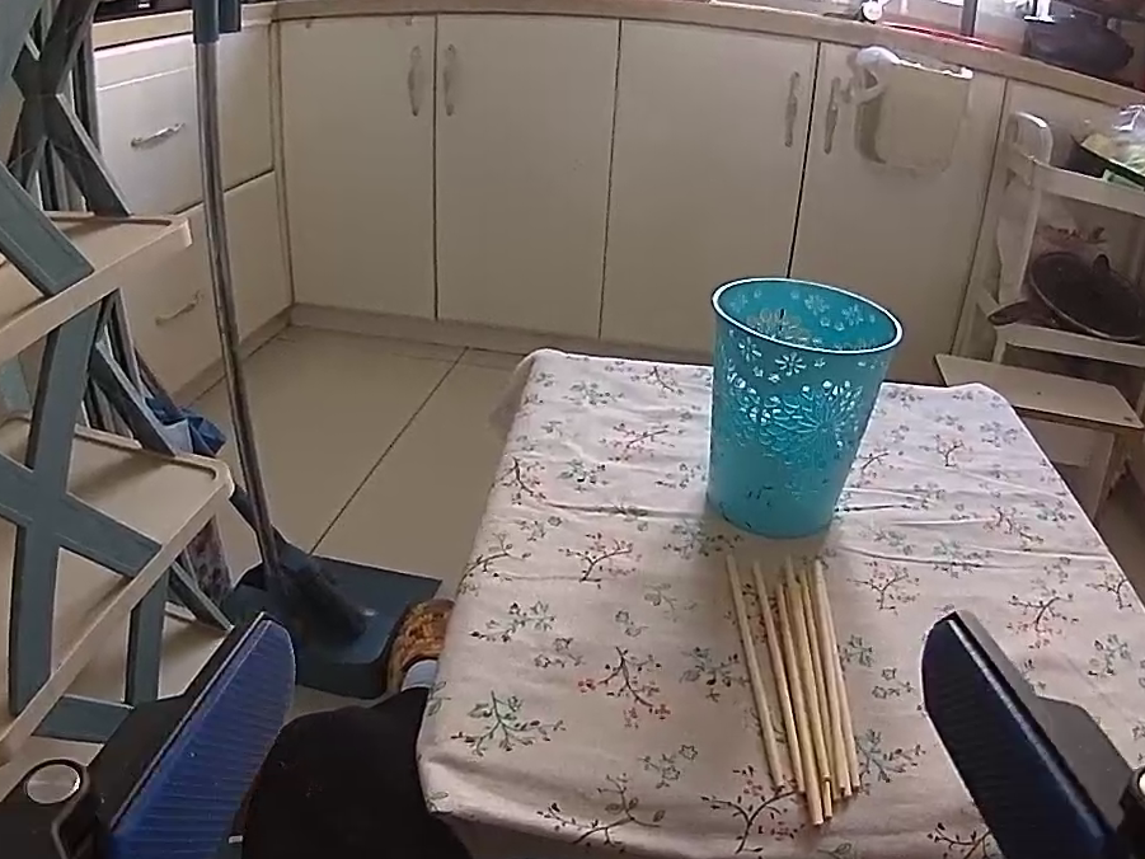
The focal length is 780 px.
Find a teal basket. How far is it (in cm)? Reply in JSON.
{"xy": [802, 356], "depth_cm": 48.4}
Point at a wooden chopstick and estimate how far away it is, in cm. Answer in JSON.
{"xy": [774, 751], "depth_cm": 38.4}
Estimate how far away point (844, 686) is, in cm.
43.0
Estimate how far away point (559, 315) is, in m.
1.675
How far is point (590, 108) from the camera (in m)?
1.447
